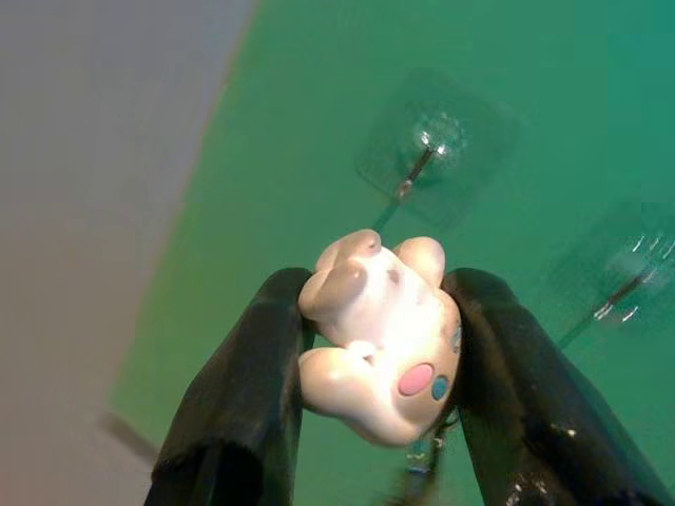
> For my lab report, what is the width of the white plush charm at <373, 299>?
Approx. 0.025 m
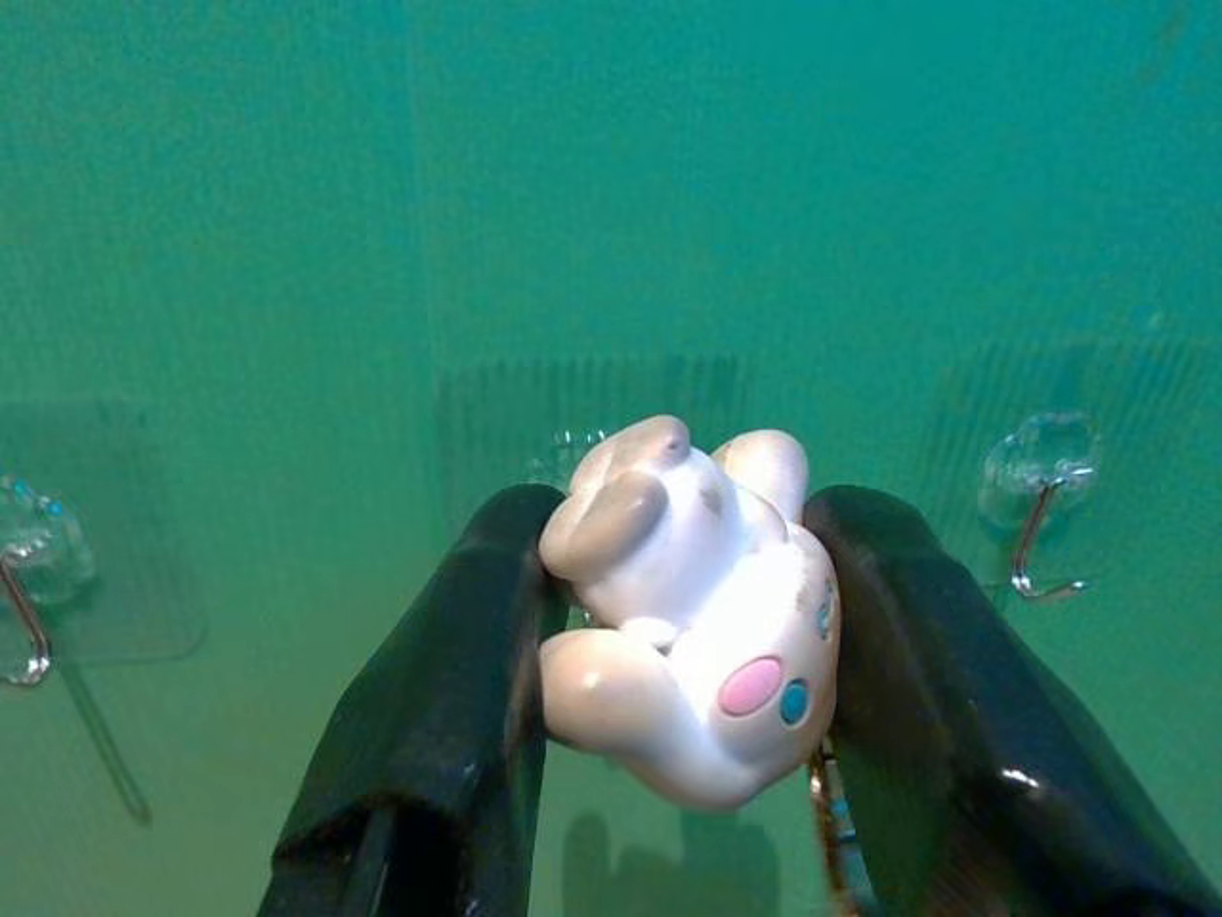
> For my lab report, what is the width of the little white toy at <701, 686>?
Approx. 0.025 m
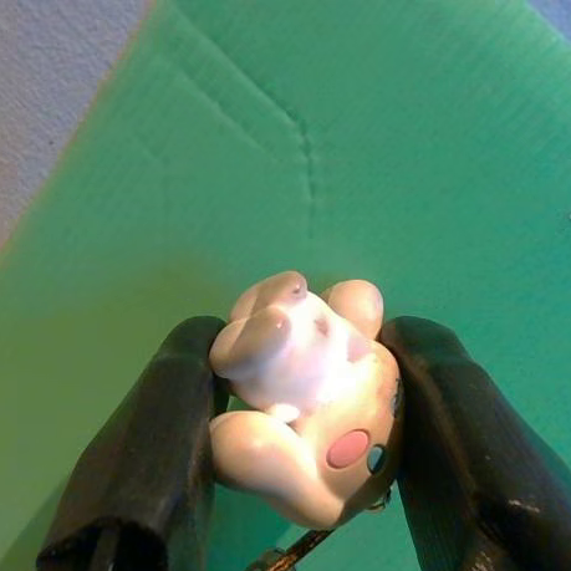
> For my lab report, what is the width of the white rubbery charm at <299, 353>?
Approx. 0.025 m
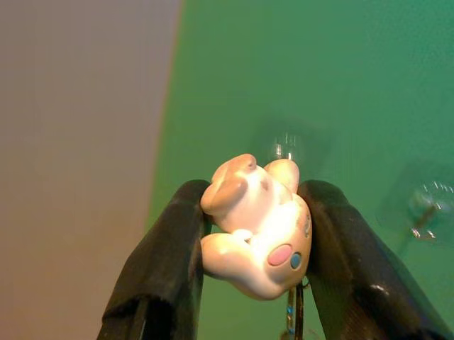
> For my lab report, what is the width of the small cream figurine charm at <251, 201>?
Approx. 0.024 m
